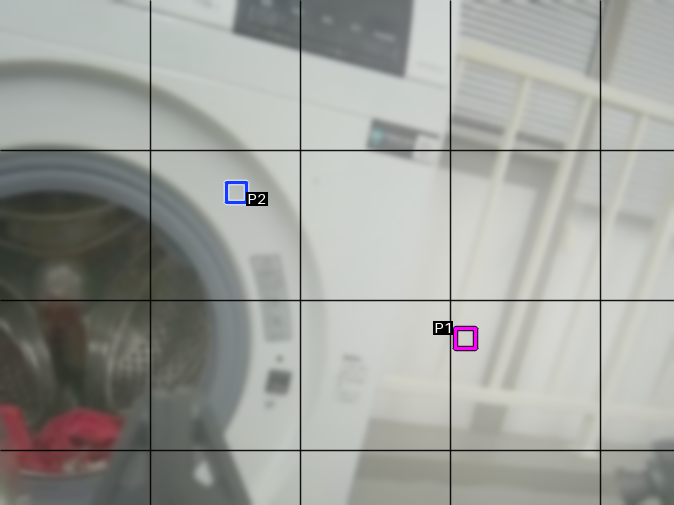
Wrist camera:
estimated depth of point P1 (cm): 160.6
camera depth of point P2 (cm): 48.6
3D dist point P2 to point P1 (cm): 121.6
